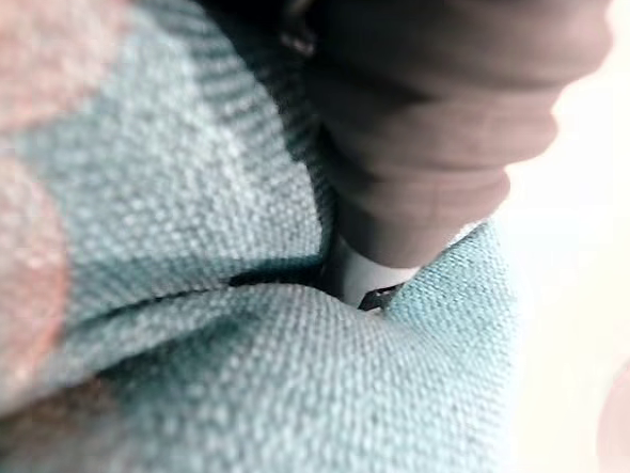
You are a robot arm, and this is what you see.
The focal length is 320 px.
How far off is point x=222, y=326 from whoever took this picture? Tell me briefly.
Close to 57 mm.
Work out how far point x=320, y=53 is from the camera's viewpoint. Tell me briefly.
It's about 61 mm away.
I'd like to know the distance between point x=222, y=326 and point x=257, y=456. Tell me briefly.
Roughly 21 mm in a straight line.
Depth reading at point x=257, y=456? Tell me briefly.
I'd estimate 45 mm.
please estimate depth for point x=510, y=17
Tell me briefly.
It's 42 mm away.
What is the distance between point x=264, y=256 and point x=320, y=53, measured point to point? Tell me briefly.
Just about 40 mm.
Estimate depth: point x=487, y=451. Tell me briefly.
The camera is 64 mm from point x=487, y=451.
Find the depth of point x=473, y=348. Tell me briefly.
Roughly 72 mm.
